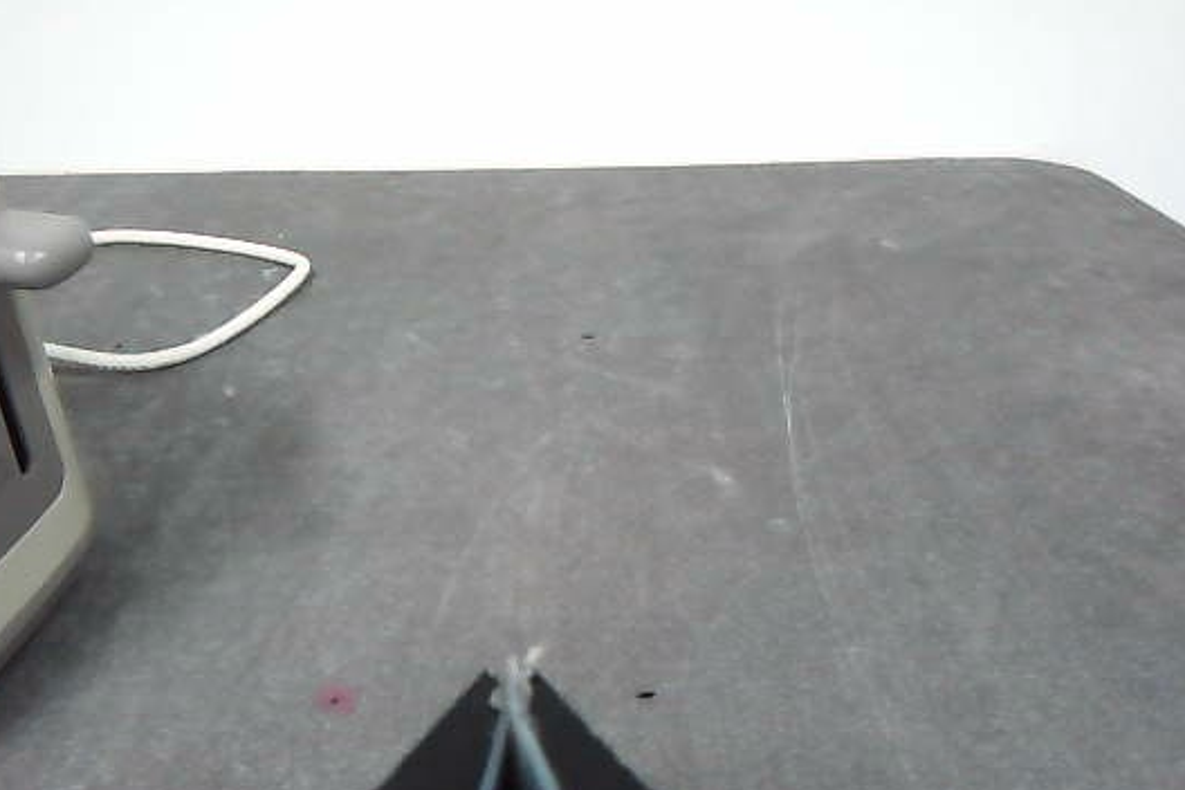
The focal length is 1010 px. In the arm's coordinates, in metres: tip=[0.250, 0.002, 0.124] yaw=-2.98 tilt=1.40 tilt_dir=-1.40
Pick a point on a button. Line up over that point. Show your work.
Button: at (12, 250)
Where the gripper would land: below the picture
Gap right in the picture ≈ -0.123 m
Gap up in the picture ≈ 0.138 m
Picture right, in the arm's axes = (cos(yaw), sin(yaw)) = (cos(-2.98), sin(-2.98)) = (-0.987, -0.161)
Picture up, in the arm's axes = (-sin(yaw), cos(yaw)) = (0.161, -0.987)
Move = gap right * picture right + gap up * picture up = -0.123 * (-0.987, -0.161) + 0.138 * (0.161, -0.987) = (0.144, -0.116) m
Goal = tip + move = (0.250, 0.002) + (0.144, -0.116) = (0.394, -0.114) m
Length of the move = sqrt(0.144^2 + (-0.116)^2) = 0.185 m
Lined up before the move (within 0.02 m)? 0.185 >= 0.02, so no
